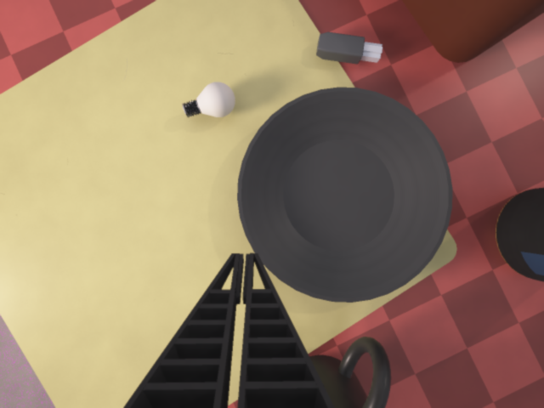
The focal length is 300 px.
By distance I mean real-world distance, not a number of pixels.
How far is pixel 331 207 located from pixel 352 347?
0.10 m

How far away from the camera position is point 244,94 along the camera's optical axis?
244 mm

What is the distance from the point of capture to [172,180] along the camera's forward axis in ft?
0.79

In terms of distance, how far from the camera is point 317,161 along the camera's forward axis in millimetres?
239

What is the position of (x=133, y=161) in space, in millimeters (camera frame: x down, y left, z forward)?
(-35, 114, 242)

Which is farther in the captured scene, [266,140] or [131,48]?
[131,48]

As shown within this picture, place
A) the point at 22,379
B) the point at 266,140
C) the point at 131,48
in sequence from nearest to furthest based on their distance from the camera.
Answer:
the point at 266,140 → the point at 131,48 → the point at 22,379

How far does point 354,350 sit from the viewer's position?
209 mm

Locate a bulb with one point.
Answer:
(212, 101)

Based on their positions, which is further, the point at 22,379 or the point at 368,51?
the point at 22,379

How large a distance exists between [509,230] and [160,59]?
1.010ft

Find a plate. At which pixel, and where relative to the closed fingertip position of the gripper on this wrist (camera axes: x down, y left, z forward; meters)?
(344, 195), offset (-0.030, -0.070, 0.110)

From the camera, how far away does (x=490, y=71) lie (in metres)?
0.25

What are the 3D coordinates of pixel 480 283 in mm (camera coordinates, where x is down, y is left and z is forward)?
(65, -170, 241)

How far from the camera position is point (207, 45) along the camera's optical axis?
246 mm

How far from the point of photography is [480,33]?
21.1 cm

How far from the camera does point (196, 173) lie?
24.2 cm

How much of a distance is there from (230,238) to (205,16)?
18.6 centimetres

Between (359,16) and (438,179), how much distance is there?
15.1 cm

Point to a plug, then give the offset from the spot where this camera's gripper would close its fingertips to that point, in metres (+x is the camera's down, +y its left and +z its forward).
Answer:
(347, 48), offset (-0.145, -0.071, 0.104)
